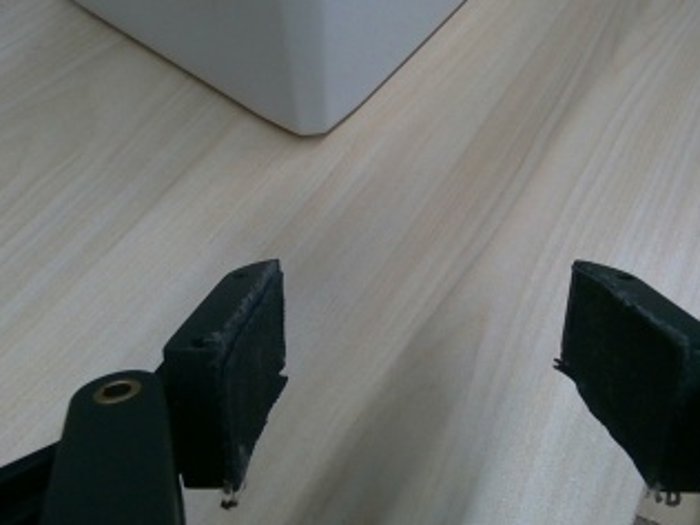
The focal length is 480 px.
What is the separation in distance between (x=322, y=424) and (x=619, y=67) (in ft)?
0.674

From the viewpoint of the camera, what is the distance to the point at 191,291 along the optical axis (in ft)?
0.548

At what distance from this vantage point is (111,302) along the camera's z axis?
6.52 inches

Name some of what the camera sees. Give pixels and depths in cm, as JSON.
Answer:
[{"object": "box", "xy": [291, 63], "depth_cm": 15.9}]

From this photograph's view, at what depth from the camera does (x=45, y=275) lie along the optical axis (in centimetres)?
16.9

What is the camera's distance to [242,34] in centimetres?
16.1

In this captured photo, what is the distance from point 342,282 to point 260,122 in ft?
0.254

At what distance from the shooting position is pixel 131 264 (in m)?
0.171

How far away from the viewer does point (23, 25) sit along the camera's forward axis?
0.724ft

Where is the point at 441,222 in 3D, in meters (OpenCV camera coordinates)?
(0.035, -0.015, 0.179)

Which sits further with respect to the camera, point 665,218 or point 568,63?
point 568,63

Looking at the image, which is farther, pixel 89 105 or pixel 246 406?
pixel 89 105

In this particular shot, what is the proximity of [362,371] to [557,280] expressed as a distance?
7.8cm

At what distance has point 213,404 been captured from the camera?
0.235 ft

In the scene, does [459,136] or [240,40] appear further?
[459,136]

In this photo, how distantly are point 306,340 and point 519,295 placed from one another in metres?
0.076

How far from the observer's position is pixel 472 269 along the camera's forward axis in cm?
17.1

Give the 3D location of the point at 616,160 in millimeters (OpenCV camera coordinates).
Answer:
(111, -42, 192)
